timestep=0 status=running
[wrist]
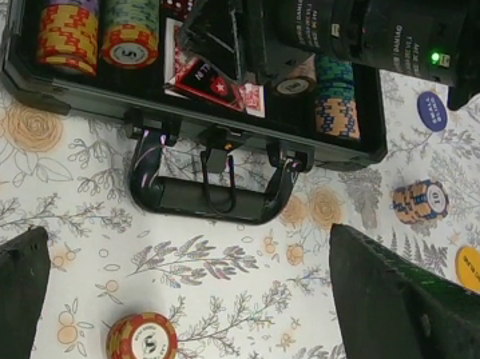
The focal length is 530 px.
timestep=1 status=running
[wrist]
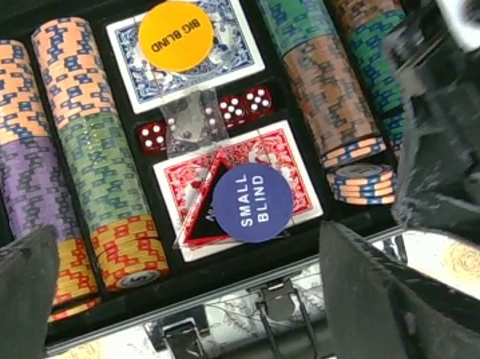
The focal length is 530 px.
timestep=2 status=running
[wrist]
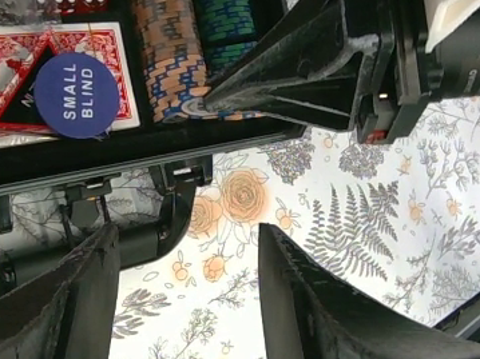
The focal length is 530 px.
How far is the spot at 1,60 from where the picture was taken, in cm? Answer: 26.8cm
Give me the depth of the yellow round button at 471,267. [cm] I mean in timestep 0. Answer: 58.1cm
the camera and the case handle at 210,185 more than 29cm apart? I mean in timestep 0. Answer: Yes
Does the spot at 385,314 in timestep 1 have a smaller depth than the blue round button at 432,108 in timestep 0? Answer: Yes
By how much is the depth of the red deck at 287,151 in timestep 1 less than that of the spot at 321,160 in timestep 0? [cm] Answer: 11.8cm
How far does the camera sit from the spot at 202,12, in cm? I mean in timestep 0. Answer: 34.2cm
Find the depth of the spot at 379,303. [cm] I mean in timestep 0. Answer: 11.2cm
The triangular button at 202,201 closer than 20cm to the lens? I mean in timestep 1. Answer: No
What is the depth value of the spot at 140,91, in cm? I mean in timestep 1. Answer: 33.8cm
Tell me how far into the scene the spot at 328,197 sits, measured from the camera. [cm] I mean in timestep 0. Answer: 48.5cm
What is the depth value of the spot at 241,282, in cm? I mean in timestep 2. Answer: 38.0cm
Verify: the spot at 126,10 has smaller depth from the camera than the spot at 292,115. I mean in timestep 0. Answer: Yes
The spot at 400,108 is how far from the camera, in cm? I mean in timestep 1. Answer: 32.4cm
